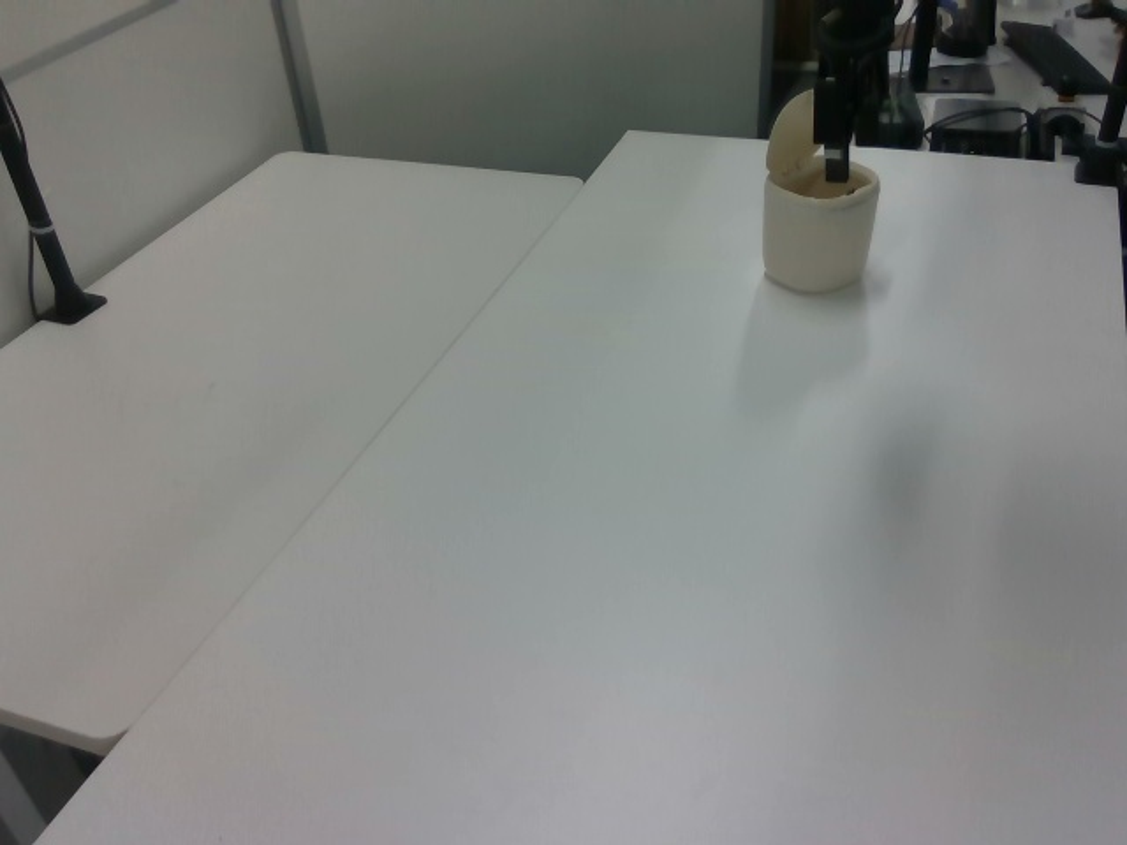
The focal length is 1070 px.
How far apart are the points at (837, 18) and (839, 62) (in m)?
0.038
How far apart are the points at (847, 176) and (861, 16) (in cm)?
14.5
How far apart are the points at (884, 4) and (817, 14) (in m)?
0.058
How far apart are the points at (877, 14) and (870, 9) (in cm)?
1.0
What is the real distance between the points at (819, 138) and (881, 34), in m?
0.103
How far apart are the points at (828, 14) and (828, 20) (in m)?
0.005
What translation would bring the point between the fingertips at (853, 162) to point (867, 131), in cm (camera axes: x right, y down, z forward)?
2.0, -3.7, 2.0
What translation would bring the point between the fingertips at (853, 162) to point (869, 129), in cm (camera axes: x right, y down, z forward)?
2.1, -3.8, 1.8
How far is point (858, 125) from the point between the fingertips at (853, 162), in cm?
4.9
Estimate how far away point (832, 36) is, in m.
0.971
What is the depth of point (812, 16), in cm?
98.5
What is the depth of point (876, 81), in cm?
102.4
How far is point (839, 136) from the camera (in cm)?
98.0
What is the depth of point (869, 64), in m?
1.017
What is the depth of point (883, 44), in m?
0.971
